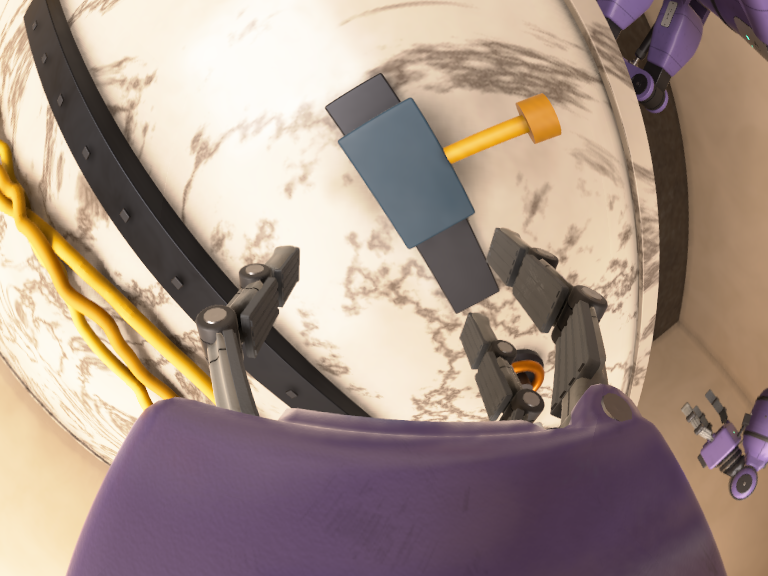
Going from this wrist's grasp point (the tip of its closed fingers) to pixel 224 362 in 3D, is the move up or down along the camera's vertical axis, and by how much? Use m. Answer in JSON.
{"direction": "down", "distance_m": 0.022}

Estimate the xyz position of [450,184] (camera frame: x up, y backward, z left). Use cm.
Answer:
(6.8, -17.8, -4.4)

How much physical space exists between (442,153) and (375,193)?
2.00 inches

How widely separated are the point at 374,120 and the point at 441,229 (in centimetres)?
8.6

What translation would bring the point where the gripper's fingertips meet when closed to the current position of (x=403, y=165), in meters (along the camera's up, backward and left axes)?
(0.076, -0.025, -0.009)

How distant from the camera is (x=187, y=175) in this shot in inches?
8.01

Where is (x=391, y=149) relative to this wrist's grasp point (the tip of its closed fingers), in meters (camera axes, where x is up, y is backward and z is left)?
(0.085, -0.019, -0.001)

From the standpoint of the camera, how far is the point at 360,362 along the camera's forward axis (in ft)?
1.042

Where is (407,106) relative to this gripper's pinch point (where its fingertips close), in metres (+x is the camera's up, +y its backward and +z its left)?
(0.109, -0.005, -0.011)

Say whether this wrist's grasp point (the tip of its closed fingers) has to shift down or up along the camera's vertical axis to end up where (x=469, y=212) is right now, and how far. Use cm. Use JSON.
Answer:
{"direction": "up", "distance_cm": 5.1}

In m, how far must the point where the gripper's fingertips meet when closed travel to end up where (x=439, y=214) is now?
0.073

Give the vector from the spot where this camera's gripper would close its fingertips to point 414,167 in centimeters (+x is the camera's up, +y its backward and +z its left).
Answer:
(7.5, -2.5, -1.6)

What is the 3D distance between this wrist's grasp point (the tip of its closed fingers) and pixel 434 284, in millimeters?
130

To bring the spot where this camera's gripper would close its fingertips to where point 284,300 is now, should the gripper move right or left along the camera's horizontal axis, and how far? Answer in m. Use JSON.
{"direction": "left", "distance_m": 0.051}

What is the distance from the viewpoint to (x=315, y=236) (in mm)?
241

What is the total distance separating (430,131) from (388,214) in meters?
0.062

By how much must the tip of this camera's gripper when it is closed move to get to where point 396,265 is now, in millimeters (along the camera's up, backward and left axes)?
(19, -111, -7)

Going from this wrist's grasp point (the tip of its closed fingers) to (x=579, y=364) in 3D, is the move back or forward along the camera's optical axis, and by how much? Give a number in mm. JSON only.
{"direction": "back", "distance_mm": 91}

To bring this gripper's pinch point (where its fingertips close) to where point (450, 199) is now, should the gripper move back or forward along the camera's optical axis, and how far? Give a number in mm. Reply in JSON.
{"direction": "forward", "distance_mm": 37}

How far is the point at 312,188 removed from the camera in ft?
0.721
